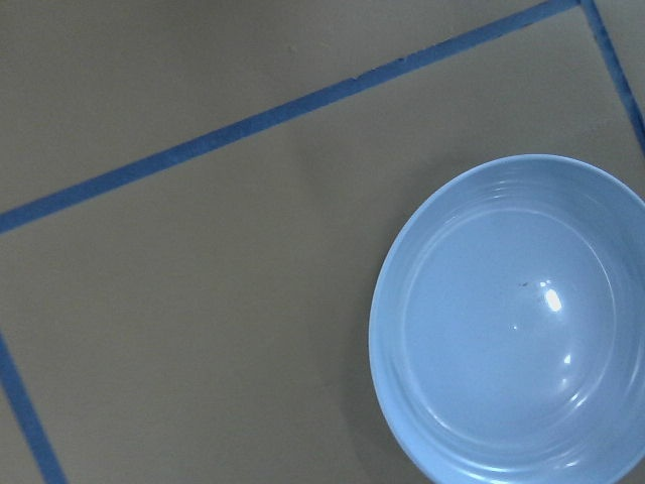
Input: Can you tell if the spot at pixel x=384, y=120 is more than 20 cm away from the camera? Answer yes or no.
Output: yes
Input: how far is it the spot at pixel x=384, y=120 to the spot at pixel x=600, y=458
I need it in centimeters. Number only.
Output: 23.5
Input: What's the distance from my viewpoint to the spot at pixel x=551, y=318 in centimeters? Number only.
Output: 28.1
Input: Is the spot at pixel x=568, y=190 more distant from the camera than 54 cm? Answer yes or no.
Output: no
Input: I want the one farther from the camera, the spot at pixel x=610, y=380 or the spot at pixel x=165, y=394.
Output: spot at pixel x=610, y=380
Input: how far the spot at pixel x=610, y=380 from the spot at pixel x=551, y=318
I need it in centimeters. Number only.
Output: 5.4
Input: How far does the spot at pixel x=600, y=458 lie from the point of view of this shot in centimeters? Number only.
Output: 27.6
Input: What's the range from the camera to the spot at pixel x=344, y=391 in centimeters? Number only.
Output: 25.6
